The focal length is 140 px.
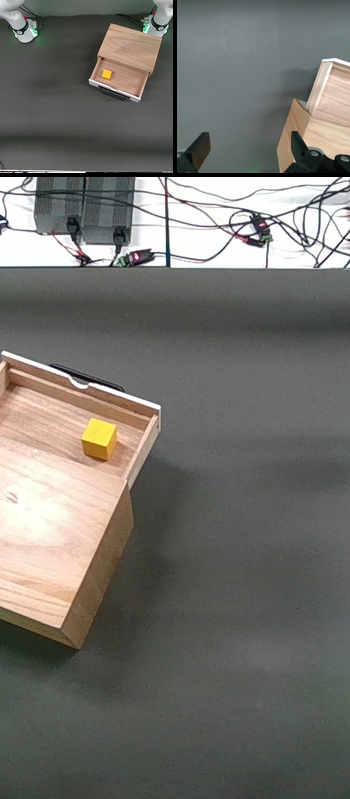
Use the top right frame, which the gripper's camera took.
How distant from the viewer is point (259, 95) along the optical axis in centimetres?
59.4

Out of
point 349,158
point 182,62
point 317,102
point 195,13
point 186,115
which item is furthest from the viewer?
point 186,115

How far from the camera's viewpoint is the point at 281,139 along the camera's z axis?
0.60 m

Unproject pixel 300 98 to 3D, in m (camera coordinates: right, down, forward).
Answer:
(0.155, 0.053, 0.596)

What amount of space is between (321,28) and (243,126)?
515 mm

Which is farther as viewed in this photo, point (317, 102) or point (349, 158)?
point (317, 102)

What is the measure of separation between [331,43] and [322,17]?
0.338 ft

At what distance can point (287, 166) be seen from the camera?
45.7cm

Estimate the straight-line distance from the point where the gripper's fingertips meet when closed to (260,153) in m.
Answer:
0.55

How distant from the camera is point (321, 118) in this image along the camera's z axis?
47.9 cm

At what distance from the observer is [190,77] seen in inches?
22.77

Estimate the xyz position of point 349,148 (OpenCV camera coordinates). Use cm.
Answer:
(24.7, 18.0, 40.4)

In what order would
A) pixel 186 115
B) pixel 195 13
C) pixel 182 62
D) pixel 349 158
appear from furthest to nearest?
pixel 186 115, pixel 182 62, pixel 195 13, pixel 349 158

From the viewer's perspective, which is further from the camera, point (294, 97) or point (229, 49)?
point (294, 97)

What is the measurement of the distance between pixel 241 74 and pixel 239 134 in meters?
0.28

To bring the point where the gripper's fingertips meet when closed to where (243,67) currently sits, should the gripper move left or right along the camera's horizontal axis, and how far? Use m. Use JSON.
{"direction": "left", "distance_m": 0.069}

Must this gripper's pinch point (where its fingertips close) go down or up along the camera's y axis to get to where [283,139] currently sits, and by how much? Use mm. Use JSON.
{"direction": "down", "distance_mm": 159}

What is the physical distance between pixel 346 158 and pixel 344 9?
23.49 inches

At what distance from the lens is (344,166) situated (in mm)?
90

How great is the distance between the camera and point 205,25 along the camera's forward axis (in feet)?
1.76

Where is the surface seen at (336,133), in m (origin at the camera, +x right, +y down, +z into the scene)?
(0.205, 0.134, 0.395)

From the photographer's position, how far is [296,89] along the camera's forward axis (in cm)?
58.8

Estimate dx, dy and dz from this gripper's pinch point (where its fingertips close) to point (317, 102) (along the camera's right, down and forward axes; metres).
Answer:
(0.173, -0.016, 0.254)

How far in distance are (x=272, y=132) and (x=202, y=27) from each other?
1.725 feet

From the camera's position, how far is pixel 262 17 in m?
0.53

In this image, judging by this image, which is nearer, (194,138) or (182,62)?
(182,62)

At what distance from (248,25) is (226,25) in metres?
0.08
